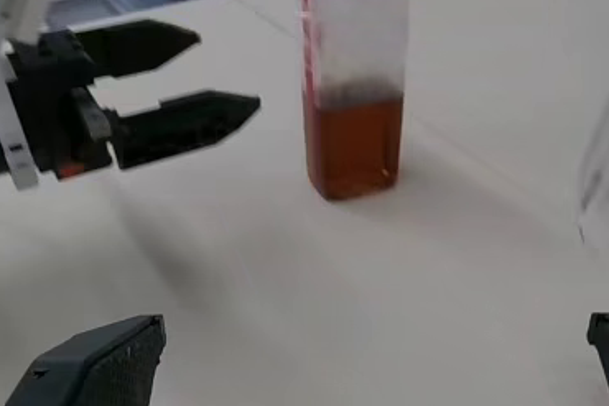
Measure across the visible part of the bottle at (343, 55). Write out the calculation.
Actual span ≈ 5.5 cm
Edge pixels: (305, 55), (405, 55)
Apparent span = 405 - 305 = 100 px
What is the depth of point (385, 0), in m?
0.323
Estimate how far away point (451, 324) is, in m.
0.315
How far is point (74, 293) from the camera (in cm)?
34.5
